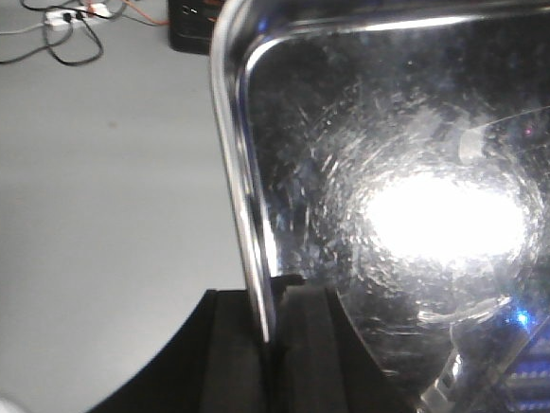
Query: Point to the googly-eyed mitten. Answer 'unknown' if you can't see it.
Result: unknown
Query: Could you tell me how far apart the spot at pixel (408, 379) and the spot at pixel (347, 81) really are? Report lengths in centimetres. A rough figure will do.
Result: 11 centimeters
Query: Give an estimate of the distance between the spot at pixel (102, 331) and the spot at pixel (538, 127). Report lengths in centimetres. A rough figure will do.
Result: 118 centimeters
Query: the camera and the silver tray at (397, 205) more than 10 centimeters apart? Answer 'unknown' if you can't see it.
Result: yes
